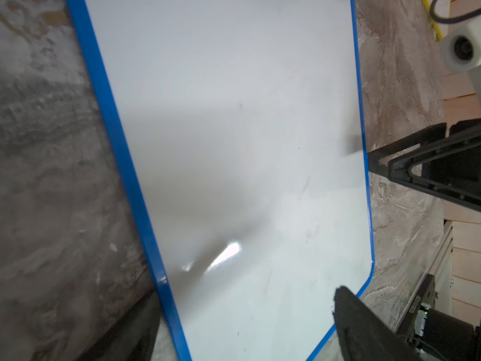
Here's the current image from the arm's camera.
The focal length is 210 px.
Move the blue strip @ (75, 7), not the camera: which way, horizontally, gets it centred in the image?
Right.
which direction should the gripper slide sideways so it gets closer to the blue-rimmed whiteboard @ (224, 69)?
Left.
camera-relative depth of the blue strip versus the blue-rimmed whiteboard @ (224, 69): closer or farther?
Closer.
